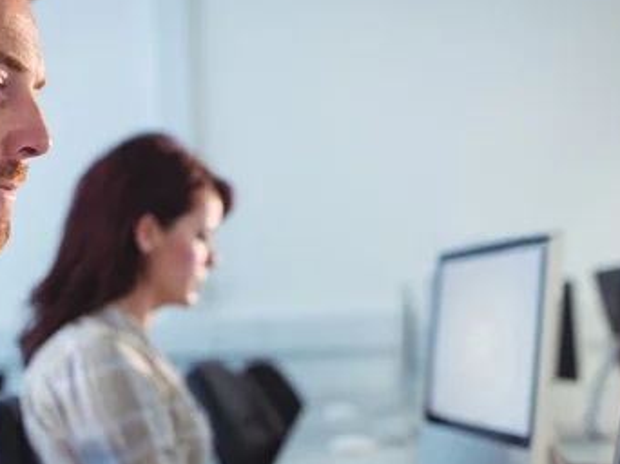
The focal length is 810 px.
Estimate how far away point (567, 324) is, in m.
2.316
